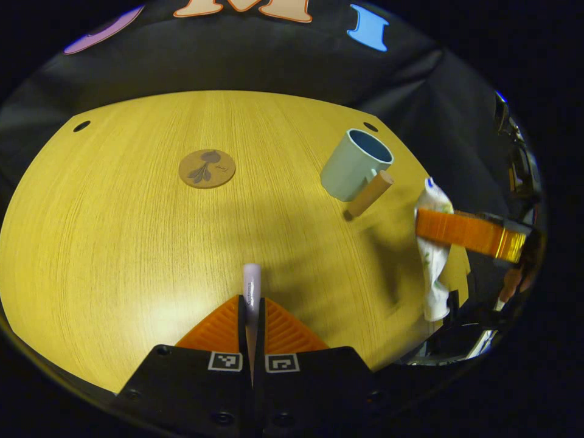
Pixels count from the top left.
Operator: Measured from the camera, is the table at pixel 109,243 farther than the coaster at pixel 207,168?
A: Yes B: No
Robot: B
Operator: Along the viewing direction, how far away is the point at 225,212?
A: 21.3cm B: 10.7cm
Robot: A
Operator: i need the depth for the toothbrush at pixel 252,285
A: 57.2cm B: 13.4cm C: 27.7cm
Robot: B
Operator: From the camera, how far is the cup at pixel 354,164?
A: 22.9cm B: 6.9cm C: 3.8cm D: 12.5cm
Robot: A
